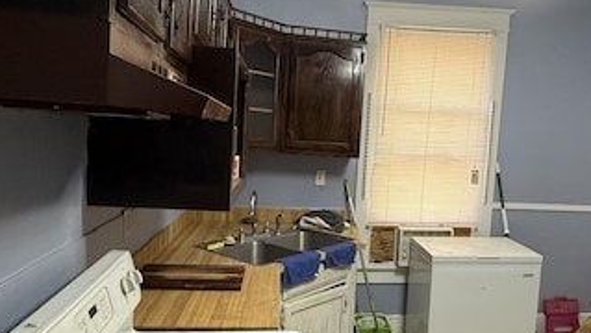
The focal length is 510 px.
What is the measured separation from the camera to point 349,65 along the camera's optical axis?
10.5ft

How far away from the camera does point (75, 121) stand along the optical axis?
4.69 feet

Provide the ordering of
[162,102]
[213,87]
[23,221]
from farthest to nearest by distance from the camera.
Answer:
[213,87]
[23,221]
[162,102]

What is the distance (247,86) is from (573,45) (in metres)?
2.47

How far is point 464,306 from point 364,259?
2.57ft

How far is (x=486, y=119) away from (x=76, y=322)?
10.2 ft

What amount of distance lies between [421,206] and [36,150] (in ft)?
9.22

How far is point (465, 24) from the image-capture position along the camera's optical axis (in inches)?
134

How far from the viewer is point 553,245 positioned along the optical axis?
3614 mm

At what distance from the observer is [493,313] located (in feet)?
9.71

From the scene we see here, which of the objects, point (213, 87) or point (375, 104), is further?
point (375, 104)

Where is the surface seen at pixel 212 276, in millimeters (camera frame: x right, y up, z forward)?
(-313, -429, 2031)

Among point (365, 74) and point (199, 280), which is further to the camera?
point (365, 74)

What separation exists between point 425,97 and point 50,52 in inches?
121

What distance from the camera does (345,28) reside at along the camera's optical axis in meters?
3.43

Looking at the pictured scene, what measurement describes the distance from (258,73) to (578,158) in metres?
2.38

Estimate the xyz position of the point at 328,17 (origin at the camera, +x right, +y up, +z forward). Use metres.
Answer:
(0.24, 0.99, 3.41)

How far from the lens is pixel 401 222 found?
356 centimetres

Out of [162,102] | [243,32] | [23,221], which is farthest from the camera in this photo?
[243,32]

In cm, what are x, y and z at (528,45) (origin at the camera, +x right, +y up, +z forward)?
(165, 85, 347)

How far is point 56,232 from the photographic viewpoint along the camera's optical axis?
1.32m

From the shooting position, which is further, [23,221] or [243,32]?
[243,32]

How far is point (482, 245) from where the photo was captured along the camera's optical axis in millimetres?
3240
